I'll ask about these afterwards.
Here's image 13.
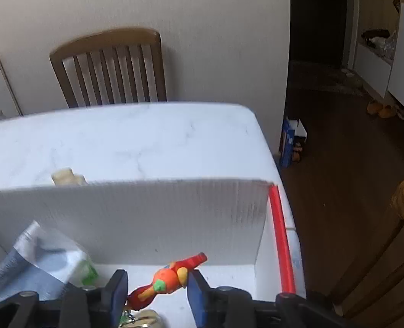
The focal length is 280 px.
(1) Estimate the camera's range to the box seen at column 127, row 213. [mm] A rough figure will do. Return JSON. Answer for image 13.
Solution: {"result_mm": 218}
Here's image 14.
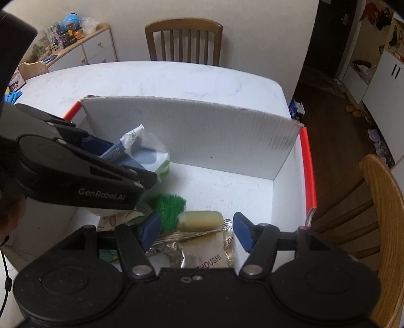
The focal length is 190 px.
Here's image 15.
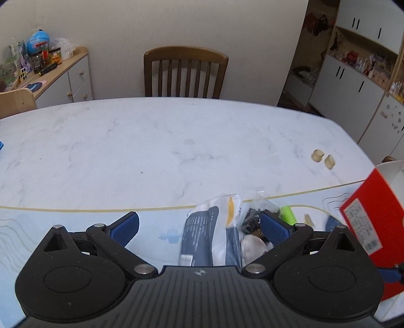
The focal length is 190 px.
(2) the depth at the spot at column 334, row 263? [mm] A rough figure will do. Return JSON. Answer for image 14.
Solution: {"result_mm": 51}
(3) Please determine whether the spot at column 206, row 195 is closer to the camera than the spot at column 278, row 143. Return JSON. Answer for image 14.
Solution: {"result": false}
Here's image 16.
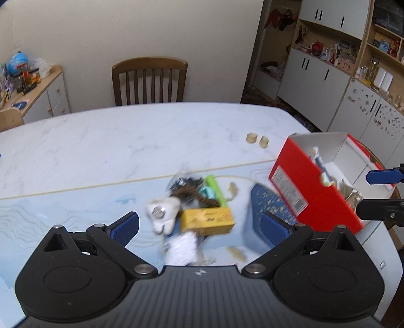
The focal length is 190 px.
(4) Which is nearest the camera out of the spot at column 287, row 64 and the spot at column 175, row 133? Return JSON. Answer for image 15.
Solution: {"result": "spot at column 175, row 133"}
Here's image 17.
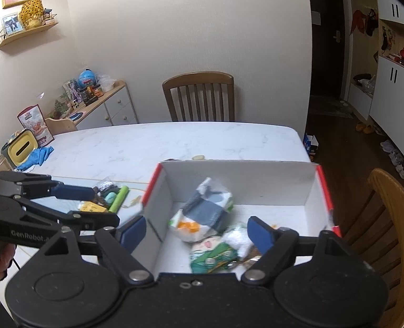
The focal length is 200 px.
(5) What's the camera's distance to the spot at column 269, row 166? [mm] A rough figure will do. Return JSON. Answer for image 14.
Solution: {"result_mm": 233}
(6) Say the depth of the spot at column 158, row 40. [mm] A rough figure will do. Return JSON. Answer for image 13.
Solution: {"result_mm": 976}
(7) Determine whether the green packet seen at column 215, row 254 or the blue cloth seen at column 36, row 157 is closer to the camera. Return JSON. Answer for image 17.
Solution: {"result": "green packet"}
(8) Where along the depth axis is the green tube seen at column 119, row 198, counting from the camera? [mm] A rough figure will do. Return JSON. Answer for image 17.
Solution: {"result_mm": 419}
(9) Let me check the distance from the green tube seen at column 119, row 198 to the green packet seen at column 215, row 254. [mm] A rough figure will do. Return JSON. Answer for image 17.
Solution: {"result_mm": 265}
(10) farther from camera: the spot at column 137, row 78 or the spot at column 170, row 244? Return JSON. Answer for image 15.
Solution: {"result": "spot at column 137, row 78"}
